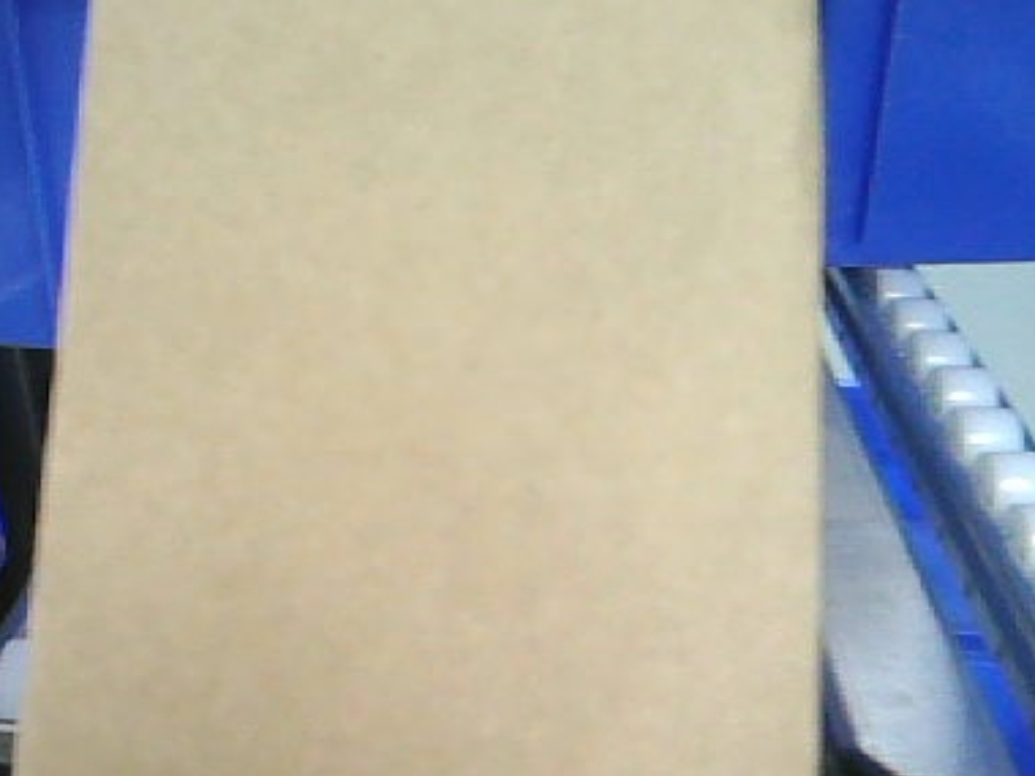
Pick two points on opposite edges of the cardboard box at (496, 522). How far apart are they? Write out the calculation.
Actual size ≈ 4.8 cm
Edge pixels: (39, 521), (817, 524)
Size in pixels = sqrt((817 - 39)^2 + (524 - 521)^2) = 778 px
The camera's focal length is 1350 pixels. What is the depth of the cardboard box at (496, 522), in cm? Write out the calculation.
Distance from the camera = focal length * actual size / size in pixels = 1350 * 4.8 / 778 = 8.3 cm
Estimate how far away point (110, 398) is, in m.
0.09
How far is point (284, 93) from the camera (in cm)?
8.7
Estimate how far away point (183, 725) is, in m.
0.08
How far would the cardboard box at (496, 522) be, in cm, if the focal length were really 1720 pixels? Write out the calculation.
Distance from the camera = focal length * actual size / size in pixels = 1720 * 4.8 / 778 = 10.6 cm
